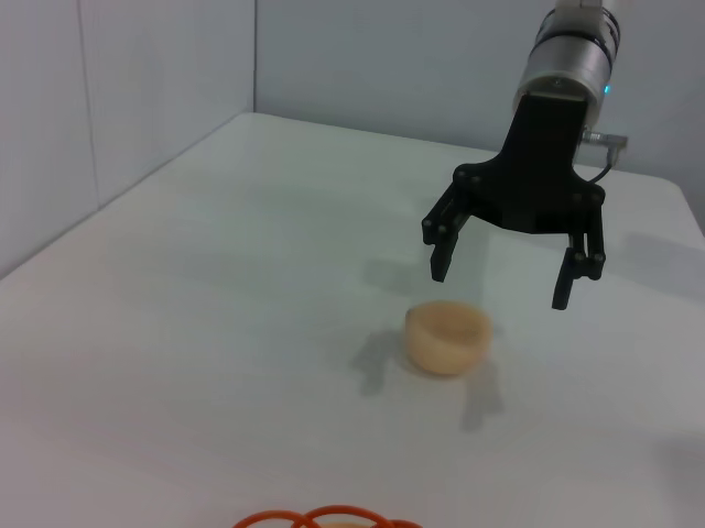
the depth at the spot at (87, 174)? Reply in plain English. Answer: Looking through the camera, the spot at (87, 174) is about 58.3 centimetres away.
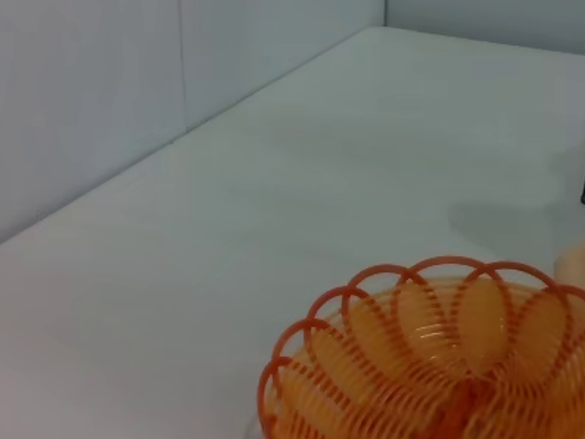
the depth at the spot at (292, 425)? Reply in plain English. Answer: Looking through the camera, the spot at (292, 425) is about 34.9 centimetres away.
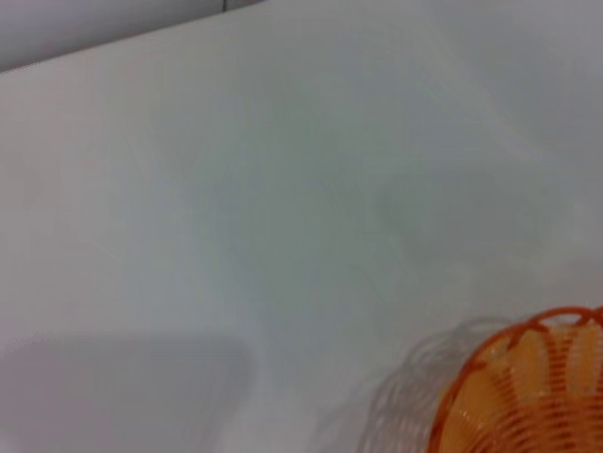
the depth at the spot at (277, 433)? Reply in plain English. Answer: Looking through the camera, the spot at (277, 433) is about 24.2 centimetres away.
